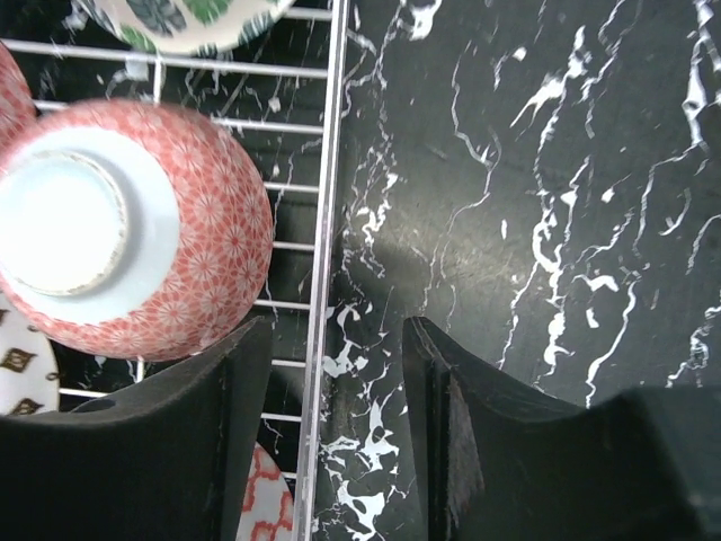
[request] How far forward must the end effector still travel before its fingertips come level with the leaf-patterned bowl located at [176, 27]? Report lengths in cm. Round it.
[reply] 12
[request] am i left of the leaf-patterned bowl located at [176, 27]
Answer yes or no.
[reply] No
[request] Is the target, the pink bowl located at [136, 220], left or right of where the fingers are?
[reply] left
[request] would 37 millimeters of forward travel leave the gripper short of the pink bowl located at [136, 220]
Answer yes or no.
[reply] No
